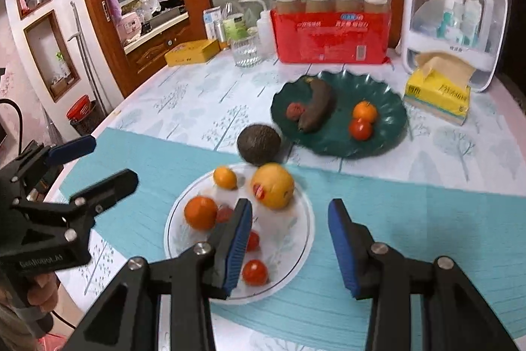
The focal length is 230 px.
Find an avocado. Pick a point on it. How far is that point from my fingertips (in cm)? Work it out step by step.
Where the fingertips would meet: at (291, 207), depth ≈ 12.9 cm
Avocado: at (258, 142), depth ≈ 30.5 cm
Forward = object depth − fingertip depth = 30.5 − 12.9 = 17.6 cm
Right of the fingertips ≈ -4.3 cm
Down from the fingertips ≈ -3.9 cm
Distance = √(forward² + right² + down²) = √(17.6² + (-4.3)² + (-3.9)²) = 18.5 cm
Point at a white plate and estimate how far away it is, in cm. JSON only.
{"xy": [285, 231], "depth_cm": 26.5}
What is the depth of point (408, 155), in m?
0.33
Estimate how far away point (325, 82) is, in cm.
42.5
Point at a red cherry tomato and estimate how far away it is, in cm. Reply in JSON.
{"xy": [254, 270], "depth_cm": 21.3}
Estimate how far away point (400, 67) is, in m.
0.53
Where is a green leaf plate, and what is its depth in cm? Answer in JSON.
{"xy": [333, 139], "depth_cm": 36.0}
